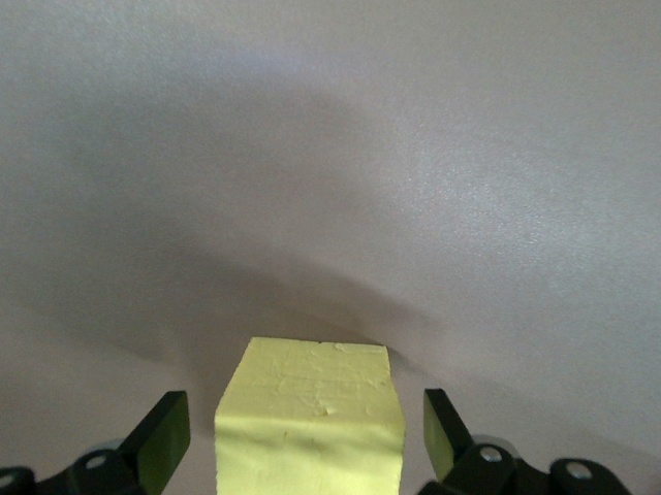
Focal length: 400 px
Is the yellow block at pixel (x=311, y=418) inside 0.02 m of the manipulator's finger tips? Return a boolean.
False
